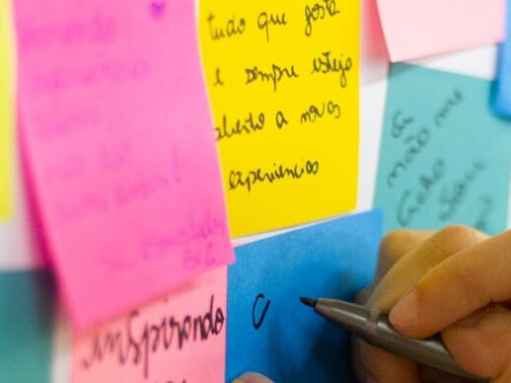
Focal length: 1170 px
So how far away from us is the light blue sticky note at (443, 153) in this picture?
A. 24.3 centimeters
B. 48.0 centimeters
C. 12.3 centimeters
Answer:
B
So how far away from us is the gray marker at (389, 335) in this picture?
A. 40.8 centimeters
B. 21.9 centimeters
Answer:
A
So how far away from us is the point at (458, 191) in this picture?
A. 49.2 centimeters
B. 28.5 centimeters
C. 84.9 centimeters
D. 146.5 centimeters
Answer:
A
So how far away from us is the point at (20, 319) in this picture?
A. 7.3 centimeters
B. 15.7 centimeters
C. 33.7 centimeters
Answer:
C
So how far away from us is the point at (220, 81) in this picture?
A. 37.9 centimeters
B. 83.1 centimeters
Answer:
A
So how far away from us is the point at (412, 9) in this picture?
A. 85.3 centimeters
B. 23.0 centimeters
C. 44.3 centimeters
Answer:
C
